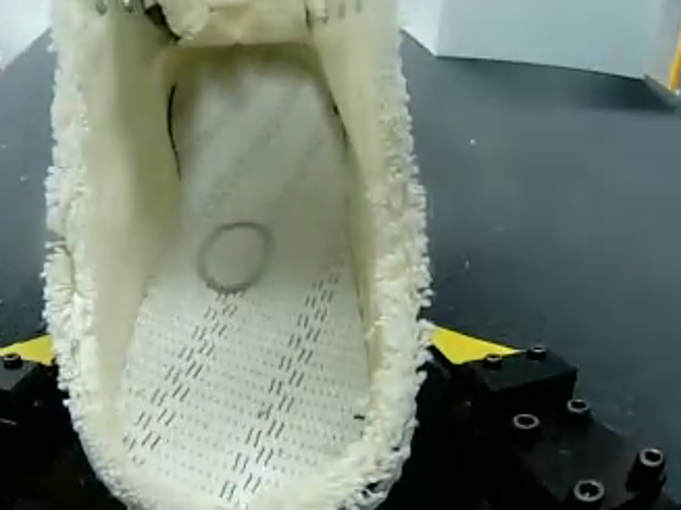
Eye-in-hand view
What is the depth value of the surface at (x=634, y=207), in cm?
About 20.2 centimeters
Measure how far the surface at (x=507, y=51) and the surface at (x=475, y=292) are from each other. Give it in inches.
About 11.0 inches
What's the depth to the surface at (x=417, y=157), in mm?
About 212 millimeters
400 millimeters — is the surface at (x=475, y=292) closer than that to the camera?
Yes
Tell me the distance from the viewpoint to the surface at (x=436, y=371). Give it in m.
About 0.096 meters
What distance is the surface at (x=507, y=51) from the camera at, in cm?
About 33.6 centimeters
